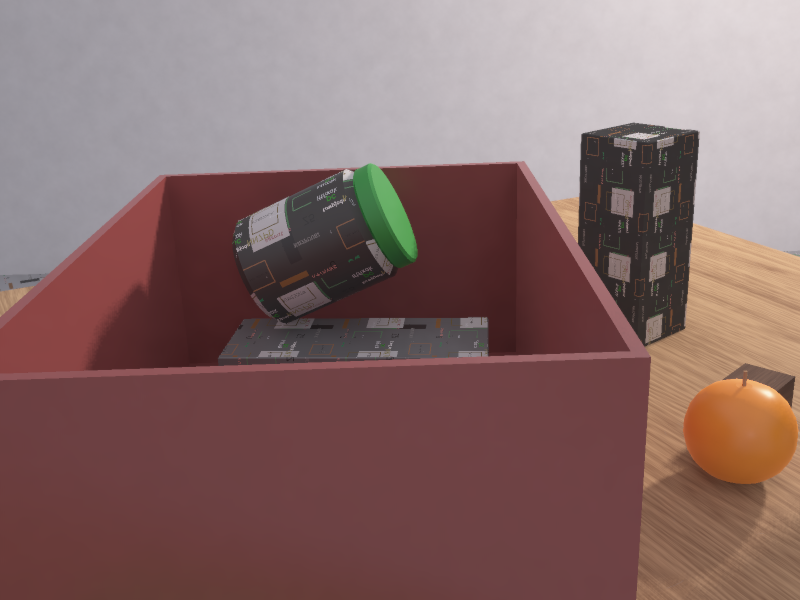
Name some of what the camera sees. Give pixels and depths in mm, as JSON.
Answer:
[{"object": "box", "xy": [640, 220], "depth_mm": 768}]

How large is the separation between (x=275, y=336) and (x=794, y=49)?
2.890 metres

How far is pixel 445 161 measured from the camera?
10.508 feet

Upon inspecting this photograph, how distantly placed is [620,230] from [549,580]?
43.3 cm

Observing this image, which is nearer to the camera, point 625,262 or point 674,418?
point 674,418

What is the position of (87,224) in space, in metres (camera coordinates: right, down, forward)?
(-1.123, -0.271, 3.303)

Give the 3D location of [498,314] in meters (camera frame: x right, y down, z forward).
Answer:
(0.085, 0.013, 0.793)

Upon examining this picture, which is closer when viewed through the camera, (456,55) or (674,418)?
(674,418)

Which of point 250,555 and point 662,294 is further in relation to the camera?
point 662,294

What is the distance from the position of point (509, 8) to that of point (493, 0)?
0.194 feet

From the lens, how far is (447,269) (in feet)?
2.554

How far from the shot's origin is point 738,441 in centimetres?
56.7

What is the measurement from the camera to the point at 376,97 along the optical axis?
3.131 meters

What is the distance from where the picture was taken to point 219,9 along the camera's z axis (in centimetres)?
304.1

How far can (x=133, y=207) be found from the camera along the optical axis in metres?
0.657

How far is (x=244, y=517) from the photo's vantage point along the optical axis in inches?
15.90

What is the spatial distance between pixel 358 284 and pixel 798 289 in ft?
1.684

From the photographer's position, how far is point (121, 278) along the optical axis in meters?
0.624
